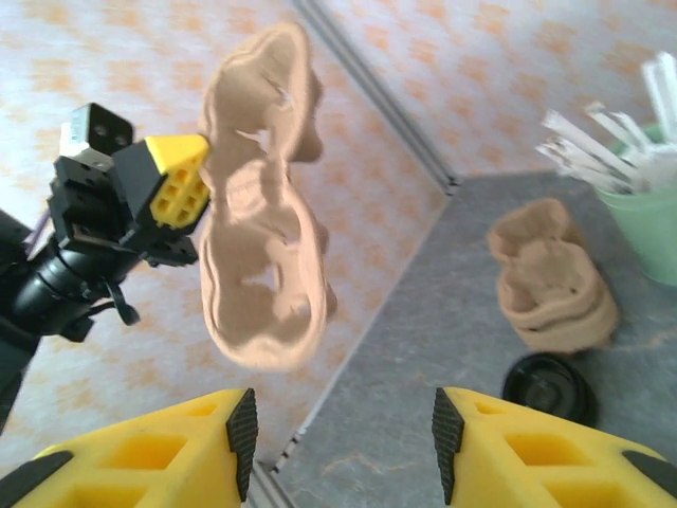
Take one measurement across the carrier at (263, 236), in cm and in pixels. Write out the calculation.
Physical span: about 21.4 cm
Endpoints: (250, 39), (273, 370)
Span in pixels = sqrt((273 - 250)^2 + (370 - 39)^2) = 332 px
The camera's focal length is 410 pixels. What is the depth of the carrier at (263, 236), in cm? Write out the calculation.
Distance from the camera = focal length * physical span / span in pixels = 410 * 21.4 / 332 = 26.4 cm
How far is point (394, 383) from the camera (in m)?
0.677
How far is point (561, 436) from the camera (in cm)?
6.8
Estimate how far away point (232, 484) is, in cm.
7.9
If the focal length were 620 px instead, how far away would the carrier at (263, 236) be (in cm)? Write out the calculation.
Distance from the camera = focal length * physical span / span in pixels = 620 * 21.4 / 332 = 40.0 cm
